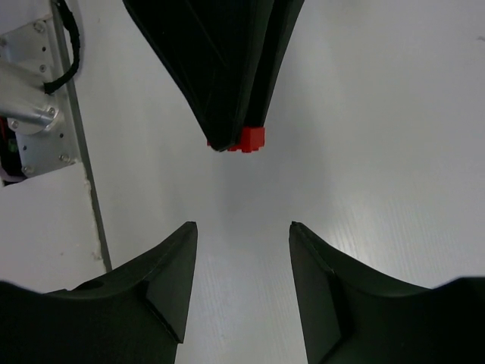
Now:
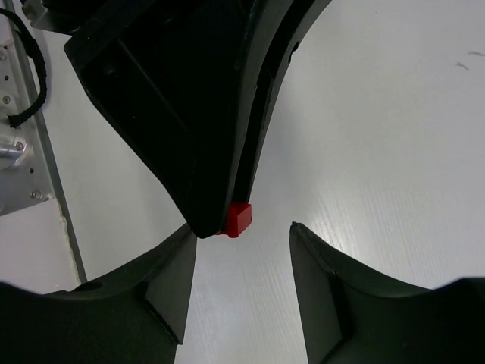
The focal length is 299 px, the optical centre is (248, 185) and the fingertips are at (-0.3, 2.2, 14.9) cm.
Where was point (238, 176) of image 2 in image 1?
[252, 96]
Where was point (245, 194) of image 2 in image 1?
[259, 120]
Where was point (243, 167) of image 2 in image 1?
[257, 93]
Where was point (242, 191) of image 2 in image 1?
[256, 117]
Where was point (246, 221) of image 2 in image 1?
[260, 142]
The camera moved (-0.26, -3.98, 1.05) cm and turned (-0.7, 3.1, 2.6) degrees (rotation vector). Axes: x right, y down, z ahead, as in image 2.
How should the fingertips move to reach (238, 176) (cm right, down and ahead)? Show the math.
Same point in image 1: (252, 96)
Lens distortion: small
With the camera's turn undone = (252, 96) rotated by (0.7, -3.1, -2.6) degrees = (232, 92)
Shift in y = 92 - 176 = -84 px
Pixels from centre = 92 - 185 = -93 px
Depth = (focal length * move down - pixels from centre * move ahead) / shift = (299 * (-3.98) - (-93) * 1.05) / (-84) = (-1190.02 - (-97.65)) / (-84) = -1092.37 / (-84) = 13.0 cm
Right of the camera = (x - centre x) * depth / focal length = (238 - 248) * 13.0 / 299 = -0.4 cm
Down from the camera = (y - centre y) * depth / focal length = (176 - 185) * 13.0 / 299 = -0.4 cm
From the fingertips = (right, down, depth) - fingertips = (-0.4, -0.4, 13.0) - (-0.3, 2.2, 14.9) = (-0.1, -2.6, -1.9) cm
If I closed now, would that point be between the fingertips? no
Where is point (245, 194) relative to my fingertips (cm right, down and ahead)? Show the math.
Same point in image 1: (259, 120)
Lens distortion: small
With the camera's turn undone = (259, 120) rotated by (0.7, -3.1, -2.6) degrees = (240, 116)
Shift in y = 116 - 194 = -78 px
Pixels from centre = 116 - 185 = -69 px
Depth = (focal length * move down - pixels from centre * move ahead) / shift = (299 * (-3.98) - (-69) * 1.05) / (-78) = (-1190.02 - (-72.45)) / (-78) = -1117.57 / (-78) = 14.3 cm
Right of the camera = (x - centre x) * depth / focal length = (245 - 248) * 14.3 / 299 = -0.1 cm
Down from the camera = (y - centre y) * depth / focal length = (194 - 185) * 14.3 / 299 = 0.4 cm
From the fingertips = (right, down, depth) - fingertips = (-0.1, 0.4, 14.3) - (-0.3, 2.2, 14.9) = (0.2, -1.8, -0.6) cm
If I closed now, would that point be between the fingertips? maybe
